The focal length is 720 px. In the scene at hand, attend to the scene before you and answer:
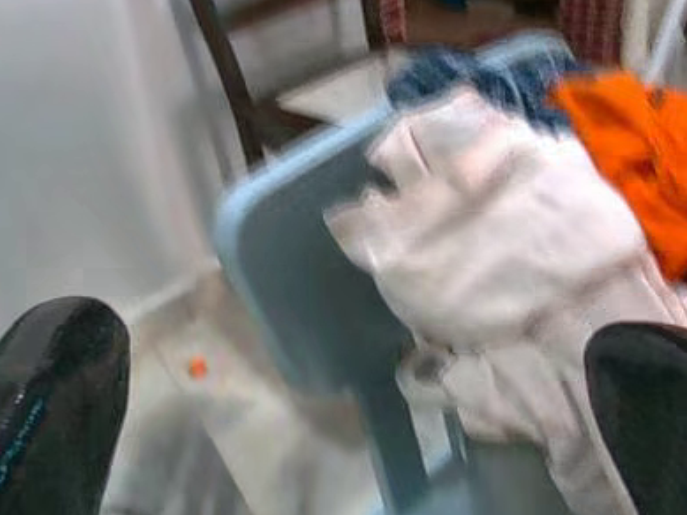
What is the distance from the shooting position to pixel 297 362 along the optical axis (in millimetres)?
528

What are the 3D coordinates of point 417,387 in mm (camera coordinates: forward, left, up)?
(458, -47, -83)

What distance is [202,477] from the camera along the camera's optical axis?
1.084 metres

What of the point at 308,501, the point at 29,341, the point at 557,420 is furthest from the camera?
the point at 308,501

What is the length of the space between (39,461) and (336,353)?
1.594 feet

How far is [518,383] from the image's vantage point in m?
0.355

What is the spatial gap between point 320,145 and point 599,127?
185mm

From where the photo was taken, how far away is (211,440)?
1.144m

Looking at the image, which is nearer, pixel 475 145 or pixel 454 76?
pixel 475 145

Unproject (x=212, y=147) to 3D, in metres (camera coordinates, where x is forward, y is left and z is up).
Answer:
(1.323, 0.243, 0.204)

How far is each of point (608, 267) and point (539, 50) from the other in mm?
349

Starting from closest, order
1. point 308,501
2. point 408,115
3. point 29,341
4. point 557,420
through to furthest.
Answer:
1. point 29,341
2. point 557,420
3. point 408,115
4. point 308,501

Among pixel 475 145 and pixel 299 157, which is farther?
pixel 299 157

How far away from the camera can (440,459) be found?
0.712 m

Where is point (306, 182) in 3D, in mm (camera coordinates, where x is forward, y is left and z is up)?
(505, 27, 53)

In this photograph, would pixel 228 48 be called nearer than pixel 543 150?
No

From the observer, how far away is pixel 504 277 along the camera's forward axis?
0.355m

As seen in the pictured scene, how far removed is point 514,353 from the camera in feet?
1.164

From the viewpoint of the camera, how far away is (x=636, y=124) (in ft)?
1.397

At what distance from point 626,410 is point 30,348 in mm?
74

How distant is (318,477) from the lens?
1063 mm

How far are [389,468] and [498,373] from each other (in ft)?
1.008

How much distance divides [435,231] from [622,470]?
29.5 cm
